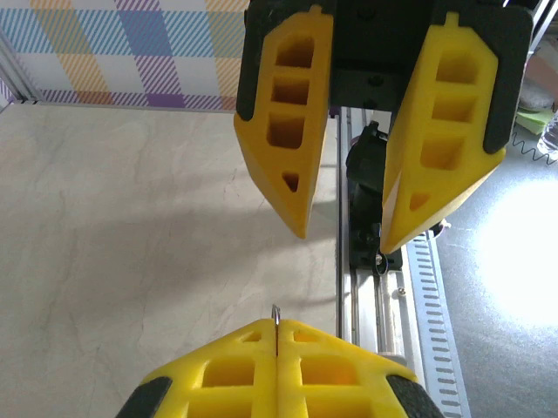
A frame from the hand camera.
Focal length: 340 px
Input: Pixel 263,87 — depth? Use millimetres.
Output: 101 millimetres
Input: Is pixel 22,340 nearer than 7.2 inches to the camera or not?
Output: nope
